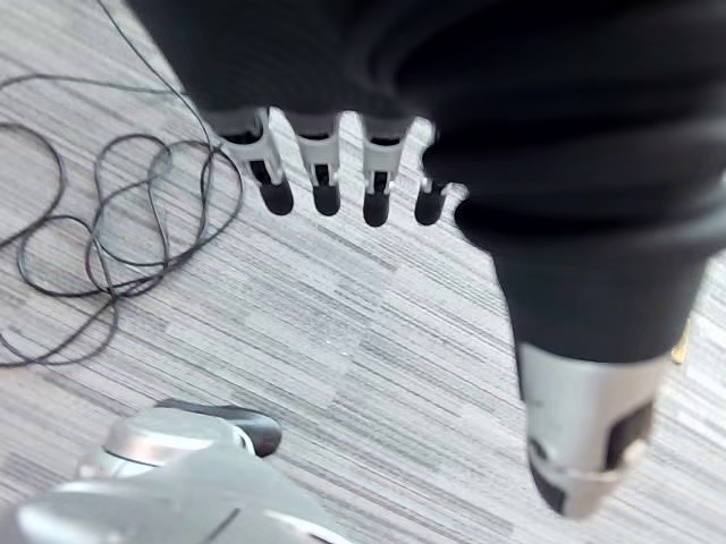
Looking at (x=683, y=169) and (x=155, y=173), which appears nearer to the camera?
(x=683, y=169)

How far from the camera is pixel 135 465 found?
11.14 inches

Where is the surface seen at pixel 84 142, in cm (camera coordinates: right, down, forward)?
(-50.0, -24.4, 59.5)

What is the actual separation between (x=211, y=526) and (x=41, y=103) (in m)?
0.786

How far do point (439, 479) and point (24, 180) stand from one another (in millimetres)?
888

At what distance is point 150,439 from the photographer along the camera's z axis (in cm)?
30.1

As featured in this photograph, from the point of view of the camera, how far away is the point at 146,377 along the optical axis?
562 mm

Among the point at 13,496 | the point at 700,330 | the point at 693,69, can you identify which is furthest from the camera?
the point at 700,330

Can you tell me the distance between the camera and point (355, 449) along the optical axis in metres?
0.606

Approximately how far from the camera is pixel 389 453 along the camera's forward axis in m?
0.616

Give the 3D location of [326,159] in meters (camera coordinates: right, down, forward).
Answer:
(-0.022, -0.058, 0.160)

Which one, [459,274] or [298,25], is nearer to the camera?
[298,25]

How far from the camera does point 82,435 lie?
0.538 metres

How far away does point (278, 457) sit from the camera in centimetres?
58.0

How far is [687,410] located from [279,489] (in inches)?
36.80

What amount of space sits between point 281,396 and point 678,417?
0.849 m

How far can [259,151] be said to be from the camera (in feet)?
0.415

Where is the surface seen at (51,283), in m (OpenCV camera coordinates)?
(-0.522, 0.003, 0.557)

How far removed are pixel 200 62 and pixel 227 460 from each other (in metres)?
0.275

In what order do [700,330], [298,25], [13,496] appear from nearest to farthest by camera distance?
[298,25]
[13,496]
[700,330]

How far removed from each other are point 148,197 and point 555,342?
2.307ft

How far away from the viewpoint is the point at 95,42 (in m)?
0.620

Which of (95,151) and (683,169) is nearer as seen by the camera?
(683,169)
